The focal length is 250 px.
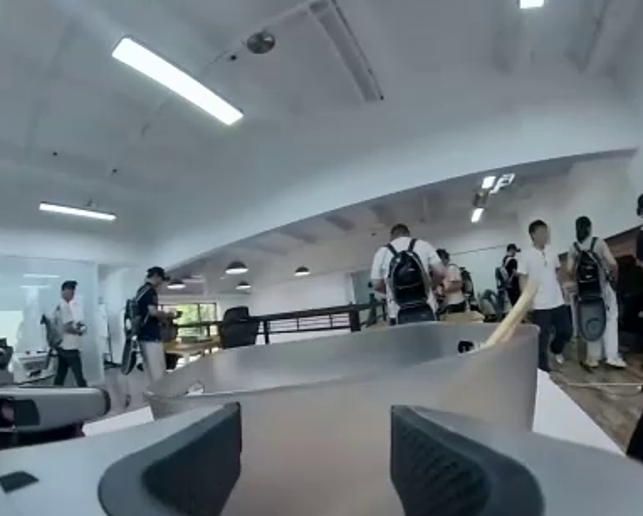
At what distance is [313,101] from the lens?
335.7 centimetres

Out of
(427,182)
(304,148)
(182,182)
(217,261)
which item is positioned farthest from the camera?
(217,261)

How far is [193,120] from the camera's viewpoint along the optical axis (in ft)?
10.775

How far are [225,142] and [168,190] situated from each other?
2.036m

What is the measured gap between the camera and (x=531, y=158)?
2328mm

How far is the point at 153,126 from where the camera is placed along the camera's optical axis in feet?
10.462

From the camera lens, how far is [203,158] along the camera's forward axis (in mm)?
4200

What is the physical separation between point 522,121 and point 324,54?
242.6 cm

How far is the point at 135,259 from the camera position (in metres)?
5.215

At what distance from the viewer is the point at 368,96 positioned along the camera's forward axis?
3.160 meters

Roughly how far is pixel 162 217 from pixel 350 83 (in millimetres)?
4941

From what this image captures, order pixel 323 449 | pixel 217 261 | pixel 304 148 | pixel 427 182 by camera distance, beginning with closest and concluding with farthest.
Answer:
pixel 323 449
pixel 427 182
pixel 304 148
pixel 217 261

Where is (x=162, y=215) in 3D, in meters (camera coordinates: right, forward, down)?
(-3.764, 5.399, -1.056)

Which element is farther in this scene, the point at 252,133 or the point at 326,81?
the point at 252,133

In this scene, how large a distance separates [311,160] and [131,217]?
4735 mm

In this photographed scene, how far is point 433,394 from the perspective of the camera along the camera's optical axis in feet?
0.502

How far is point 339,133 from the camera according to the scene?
3450mm

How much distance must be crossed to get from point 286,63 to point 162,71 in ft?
5.304

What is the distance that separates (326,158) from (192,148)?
230.6 cm

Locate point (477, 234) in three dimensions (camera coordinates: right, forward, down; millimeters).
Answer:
(3578, 5374, -584)

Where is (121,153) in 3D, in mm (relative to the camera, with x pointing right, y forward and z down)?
(-3338, 3481, -1838)

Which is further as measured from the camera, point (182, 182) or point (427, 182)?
point (182, 182)

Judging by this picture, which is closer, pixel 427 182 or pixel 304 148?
pixel 427 182
